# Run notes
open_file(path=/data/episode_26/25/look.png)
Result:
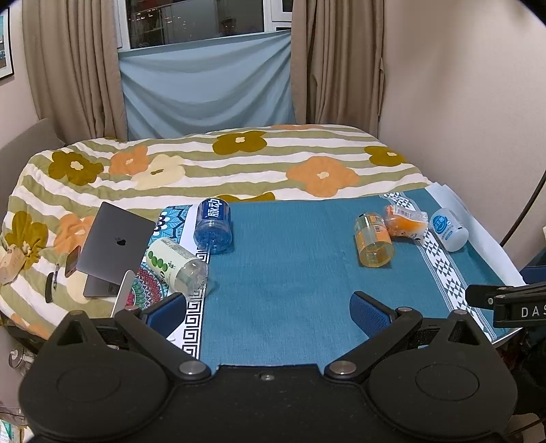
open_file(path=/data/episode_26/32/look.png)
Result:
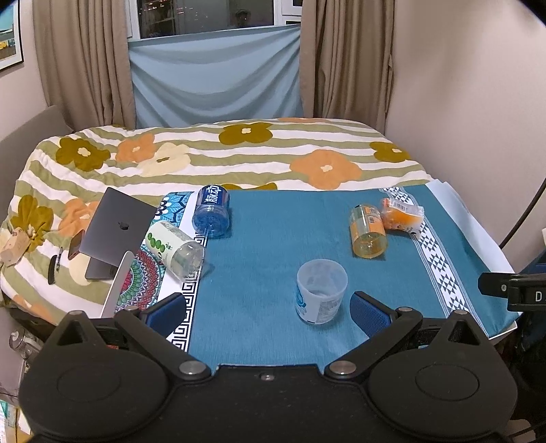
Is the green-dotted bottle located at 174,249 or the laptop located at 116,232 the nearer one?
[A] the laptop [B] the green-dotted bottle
[B] the green-dotted bottle

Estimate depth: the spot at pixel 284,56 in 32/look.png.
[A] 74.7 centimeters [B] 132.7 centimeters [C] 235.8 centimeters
[B] 132.7 centimeters

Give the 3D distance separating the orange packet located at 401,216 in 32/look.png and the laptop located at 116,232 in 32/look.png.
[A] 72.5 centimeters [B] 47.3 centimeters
[A] 72.5 centimeters

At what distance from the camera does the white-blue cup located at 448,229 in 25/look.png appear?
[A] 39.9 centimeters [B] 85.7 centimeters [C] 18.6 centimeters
[A] 39.9 centimeters

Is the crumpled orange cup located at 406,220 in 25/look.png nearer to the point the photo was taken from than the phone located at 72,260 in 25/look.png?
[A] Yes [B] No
[A] Yes

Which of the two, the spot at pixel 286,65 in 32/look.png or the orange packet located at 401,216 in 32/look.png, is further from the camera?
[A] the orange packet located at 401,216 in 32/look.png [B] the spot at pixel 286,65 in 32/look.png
[B] the spot at pixel 286,65 in 32/look.png

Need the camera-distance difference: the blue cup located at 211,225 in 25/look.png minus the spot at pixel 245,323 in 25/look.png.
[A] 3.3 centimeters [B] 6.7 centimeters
[B] 6.7 centimeters

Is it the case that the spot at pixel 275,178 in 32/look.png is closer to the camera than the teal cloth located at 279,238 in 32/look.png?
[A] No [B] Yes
[A] No

